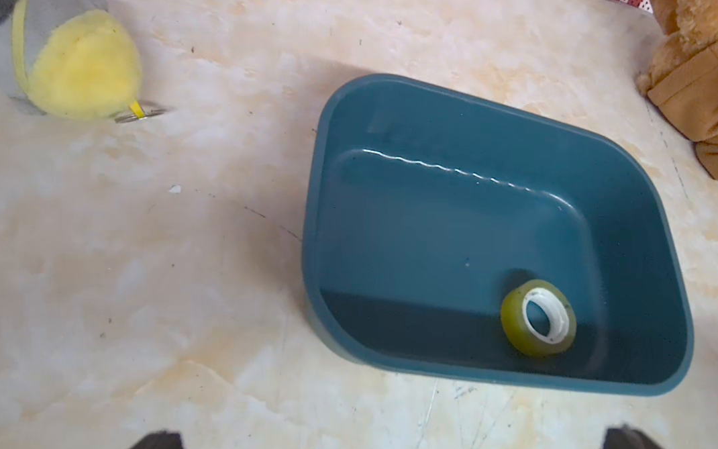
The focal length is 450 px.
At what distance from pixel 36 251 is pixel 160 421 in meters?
0.105

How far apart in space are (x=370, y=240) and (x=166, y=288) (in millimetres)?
122

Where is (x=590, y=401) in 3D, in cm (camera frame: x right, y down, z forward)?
(15.8, 11.2, 30.5)

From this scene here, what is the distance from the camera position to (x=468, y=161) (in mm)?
335

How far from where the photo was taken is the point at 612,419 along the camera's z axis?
11.99 inches

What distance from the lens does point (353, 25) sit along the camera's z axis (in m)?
0.373

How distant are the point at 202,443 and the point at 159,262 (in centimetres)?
9.2

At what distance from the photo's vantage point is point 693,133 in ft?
1.391

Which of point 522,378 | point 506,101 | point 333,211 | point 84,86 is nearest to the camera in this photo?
point 522,378

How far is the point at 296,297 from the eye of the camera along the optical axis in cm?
27.5

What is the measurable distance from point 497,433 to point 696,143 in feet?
1.245

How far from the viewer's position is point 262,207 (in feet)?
0.951

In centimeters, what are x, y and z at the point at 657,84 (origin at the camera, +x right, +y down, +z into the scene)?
(30.4, -13.4, 43.3)

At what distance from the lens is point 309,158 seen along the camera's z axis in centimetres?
31.3

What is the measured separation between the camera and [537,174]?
34.3 centimetres

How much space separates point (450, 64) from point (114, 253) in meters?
0.292

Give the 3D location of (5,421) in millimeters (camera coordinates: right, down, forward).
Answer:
(-158, 82, 220)

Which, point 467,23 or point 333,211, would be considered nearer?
point 333,211

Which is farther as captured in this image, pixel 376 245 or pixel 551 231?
pixel 551 231

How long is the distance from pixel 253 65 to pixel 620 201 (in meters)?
0.287

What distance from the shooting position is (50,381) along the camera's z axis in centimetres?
22.9

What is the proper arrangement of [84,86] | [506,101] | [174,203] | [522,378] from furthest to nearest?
[506,101] > [174,203] > [84,86] > [522,378]
